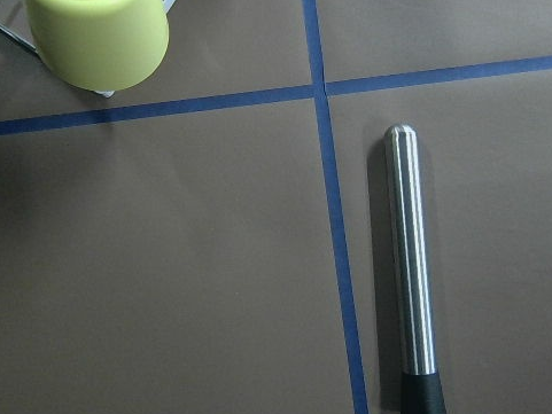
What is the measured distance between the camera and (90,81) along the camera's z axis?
0.293 meters

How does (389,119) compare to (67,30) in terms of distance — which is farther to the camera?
(389,119)

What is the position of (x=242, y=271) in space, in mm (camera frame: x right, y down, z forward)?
(-24, 46, 384)

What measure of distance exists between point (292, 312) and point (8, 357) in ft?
0.663

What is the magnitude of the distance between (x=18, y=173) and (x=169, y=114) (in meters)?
0.115

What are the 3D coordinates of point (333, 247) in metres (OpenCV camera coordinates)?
(0.041, 0.029, 0.384)

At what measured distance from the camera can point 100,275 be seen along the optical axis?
0.384m

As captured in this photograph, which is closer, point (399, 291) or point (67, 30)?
point (67, 30)

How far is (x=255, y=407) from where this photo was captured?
1.255ft

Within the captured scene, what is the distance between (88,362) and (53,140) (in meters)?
0.160

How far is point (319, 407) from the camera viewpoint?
38.2cm

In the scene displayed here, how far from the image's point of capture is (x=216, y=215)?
0.384 m

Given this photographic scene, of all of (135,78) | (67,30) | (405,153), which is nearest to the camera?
(67,30)

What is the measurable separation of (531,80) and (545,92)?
0.013 metres

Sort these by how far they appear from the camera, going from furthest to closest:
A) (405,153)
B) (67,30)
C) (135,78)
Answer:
(405,153) > (135,78) > (67,30)

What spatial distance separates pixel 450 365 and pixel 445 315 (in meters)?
0.035

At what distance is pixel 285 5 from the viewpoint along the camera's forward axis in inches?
15.20

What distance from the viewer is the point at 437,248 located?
0.384 metres

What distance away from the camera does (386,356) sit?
383mm

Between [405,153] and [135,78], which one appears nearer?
[135,78]

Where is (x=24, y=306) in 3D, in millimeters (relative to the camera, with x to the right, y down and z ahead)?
(-178, 71, 384)

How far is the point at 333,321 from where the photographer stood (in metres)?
0.383

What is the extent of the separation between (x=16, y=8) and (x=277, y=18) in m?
0.187
